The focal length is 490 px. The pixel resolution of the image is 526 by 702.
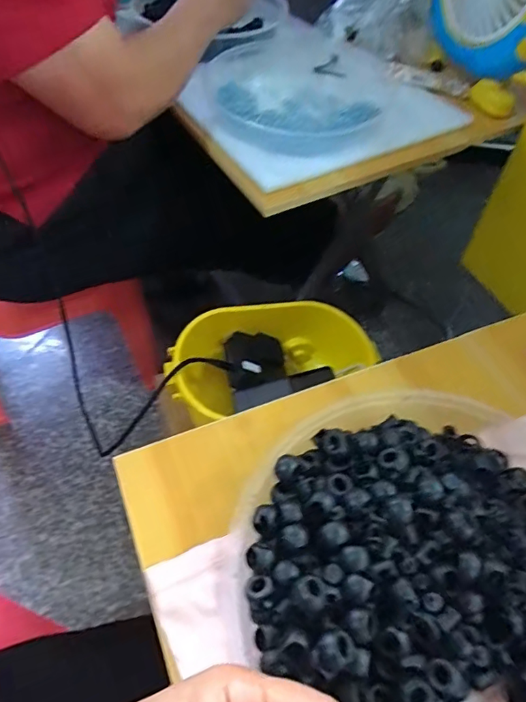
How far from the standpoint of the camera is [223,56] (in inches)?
24.61

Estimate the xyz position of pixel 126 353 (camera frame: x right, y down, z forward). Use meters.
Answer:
(-0.289, 0.005, 1.027)

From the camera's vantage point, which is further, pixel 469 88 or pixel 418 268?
pixel 418 268

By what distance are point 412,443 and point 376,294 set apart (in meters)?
0.927

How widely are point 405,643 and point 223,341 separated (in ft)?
1.453

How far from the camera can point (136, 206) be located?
0.631 meters

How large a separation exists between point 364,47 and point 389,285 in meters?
0.600

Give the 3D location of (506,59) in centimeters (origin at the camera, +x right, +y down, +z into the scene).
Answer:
(30.0, -35.9, 59.9)

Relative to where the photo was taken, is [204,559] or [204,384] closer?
[204,559]

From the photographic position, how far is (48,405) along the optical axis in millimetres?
947

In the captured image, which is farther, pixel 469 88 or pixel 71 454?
pixel 71 454

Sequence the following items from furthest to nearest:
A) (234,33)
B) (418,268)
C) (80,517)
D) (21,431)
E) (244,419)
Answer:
(418,268) > (21,431) > (80,517) > (234,33) > (244,419)

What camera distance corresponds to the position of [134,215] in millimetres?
640

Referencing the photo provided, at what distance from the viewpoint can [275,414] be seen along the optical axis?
36.1cm

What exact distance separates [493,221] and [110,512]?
0.777 m

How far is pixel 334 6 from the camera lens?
0.685 m

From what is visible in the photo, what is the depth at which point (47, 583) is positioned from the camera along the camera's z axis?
75.6 cm

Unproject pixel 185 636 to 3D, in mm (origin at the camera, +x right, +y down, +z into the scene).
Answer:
(-43, 158, 269)

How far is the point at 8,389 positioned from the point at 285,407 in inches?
30.98

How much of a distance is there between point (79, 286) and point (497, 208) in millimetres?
615

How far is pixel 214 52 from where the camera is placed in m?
0.610

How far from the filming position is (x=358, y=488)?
0.932ft

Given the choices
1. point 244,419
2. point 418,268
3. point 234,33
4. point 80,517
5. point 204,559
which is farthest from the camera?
point 418,268
